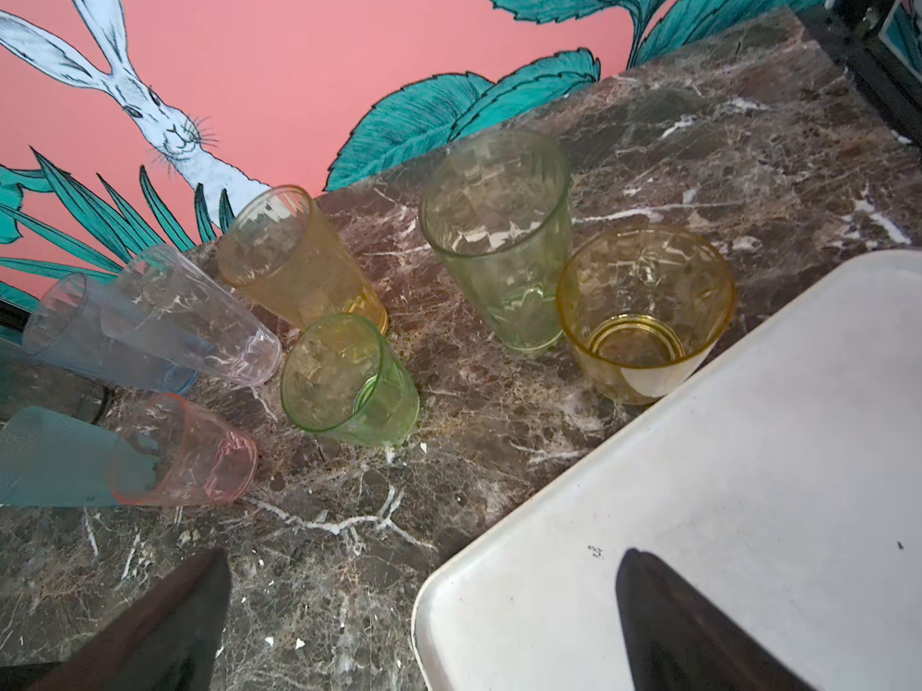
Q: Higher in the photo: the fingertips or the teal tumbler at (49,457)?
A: the teal tumbler at (49,457)
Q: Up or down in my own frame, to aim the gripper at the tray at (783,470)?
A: down
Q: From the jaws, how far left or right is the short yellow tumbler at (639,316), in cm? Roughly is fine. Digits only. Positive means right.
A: +16
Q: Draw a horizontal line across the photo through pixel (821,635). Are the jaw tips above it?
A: yes
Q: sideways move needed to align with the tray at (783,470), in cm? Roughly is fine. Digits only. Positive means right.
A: +21
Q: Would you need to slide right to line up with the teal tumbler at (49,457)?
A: no
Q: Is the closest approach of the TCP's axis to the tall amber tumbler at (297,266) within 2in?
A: no
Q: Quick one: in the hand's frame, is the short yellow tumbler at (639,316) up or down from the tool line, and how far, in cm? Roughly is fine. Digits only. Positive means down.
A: +3
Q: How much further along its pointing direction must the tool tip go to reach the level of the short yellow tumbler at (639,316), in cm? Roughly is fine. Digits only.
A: 21
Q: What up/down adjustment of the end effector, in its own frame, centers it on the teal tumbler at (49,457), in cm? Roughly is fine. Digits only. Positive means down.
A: +15
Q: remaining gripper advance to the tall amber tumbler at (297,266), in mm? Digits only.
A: 205
